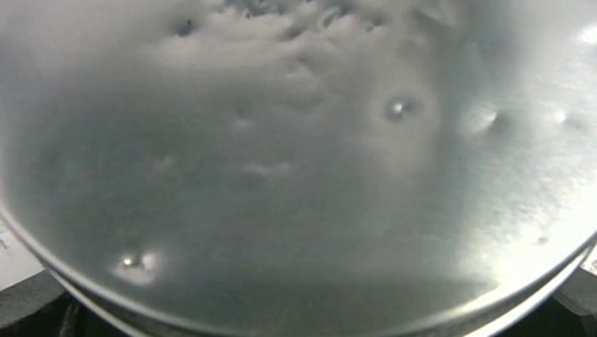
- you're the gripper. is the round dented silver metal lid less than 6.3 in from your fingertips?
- yes
